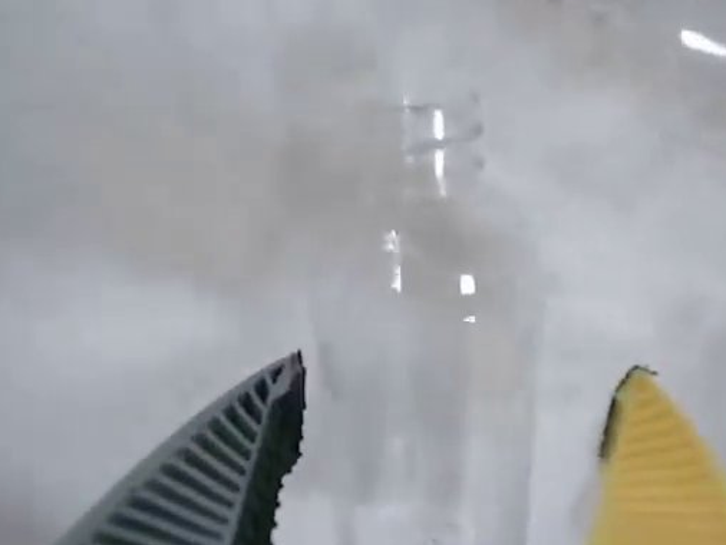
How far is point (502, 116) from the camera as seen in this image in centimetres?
13.3

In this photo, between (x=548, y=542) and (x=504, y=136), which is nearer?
(x=504, y=136)

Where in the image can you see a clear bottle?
(434, 405)

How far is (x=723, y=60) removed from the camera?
131 millimetres

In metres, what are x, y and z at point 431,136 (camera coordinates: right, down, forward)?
(0.014, -0.028, 0.134)

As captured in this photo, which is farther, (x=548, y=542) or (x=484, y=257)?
(x=548, y=542)

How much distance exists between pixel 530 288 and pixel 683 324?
0.039 metres

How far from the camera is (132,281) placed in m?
0.144

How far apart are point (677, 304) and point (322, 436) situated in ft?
0.294

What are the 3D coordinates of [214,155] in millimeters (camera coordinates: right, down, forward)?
(-31, -24, 134)

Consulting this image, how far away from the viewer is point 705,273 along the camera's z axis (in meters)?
0.148

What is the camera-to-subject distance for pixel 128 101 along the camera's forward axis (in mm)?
129

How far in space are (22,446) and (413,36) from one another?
135 mm

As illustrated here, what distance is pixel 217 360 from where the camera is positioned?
0.503 feet

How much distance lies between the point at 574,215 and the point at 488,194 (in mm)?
20

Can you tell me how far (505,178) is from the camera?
0.138 m

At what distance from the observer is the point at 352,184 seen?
0.137m
